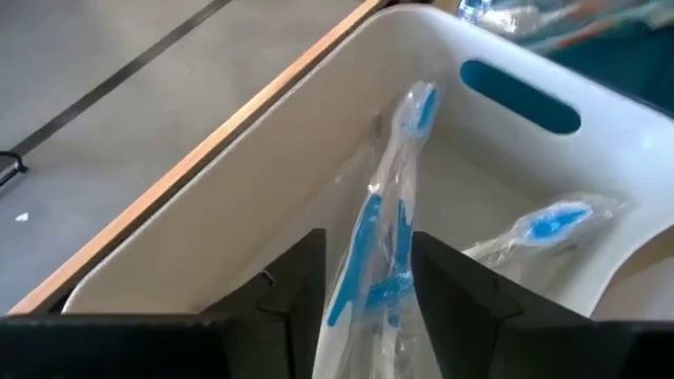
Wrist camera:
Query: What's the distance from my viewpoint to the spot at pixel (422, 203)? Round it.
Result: Approximately 19cm.
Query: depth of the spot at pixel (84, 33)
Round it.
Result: Approximately 158cm.
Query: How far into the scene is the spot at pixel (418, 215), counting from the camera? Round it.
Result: Approximately 18cm.
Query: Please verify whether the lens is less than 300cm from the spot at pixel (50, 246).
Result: Yes.
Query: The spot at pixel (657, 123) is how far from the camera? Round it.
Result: Approximately 12cm.
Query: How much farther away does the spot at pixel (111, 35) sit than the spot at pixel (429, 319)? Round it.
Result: Approximately 147cm.
